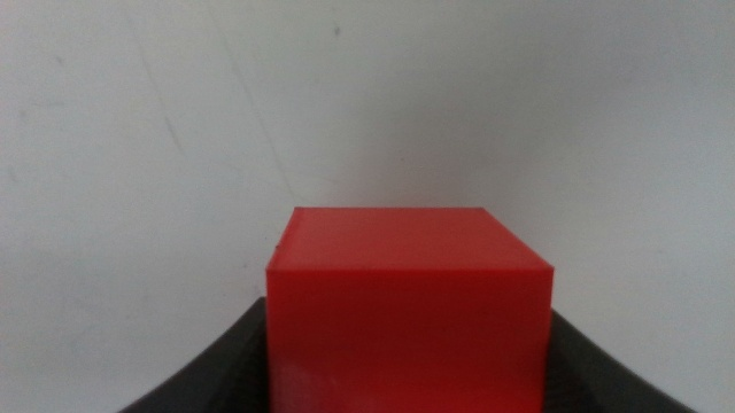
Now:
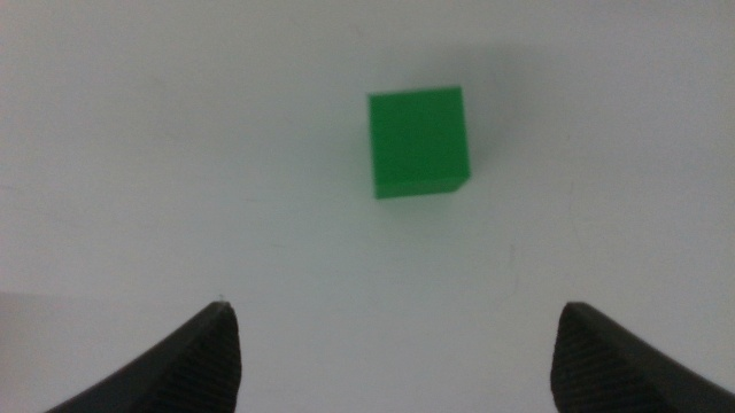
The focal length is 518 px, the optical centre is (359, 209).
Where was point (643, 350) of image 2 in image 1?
on the gripper
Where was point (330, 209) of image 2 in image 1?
out of view
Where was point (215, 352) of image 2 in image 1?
on the gripper
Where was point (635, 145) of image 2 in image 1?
out of view
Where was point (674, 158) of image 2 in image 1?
out of view
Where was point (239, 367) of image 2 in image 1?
on the gripper
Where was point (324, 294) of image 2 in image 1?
out of view
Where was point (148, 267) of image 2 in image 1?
out of view
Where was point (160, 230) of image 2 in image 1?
out of view
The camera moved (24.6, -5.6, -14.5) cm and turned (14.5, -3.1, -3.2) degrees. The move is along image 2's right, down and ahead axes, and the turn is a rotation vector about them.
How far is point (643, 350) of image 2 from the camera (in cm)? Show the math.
Same point in image 1: it moves with the camera, so can't triangulate
Estimated depth ≈ 9.3 cm
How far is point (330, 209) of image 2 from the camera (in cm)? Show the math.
Same point in image 1: out of view, so can't triangulate
Estimated depth ≈ 31.1 cm
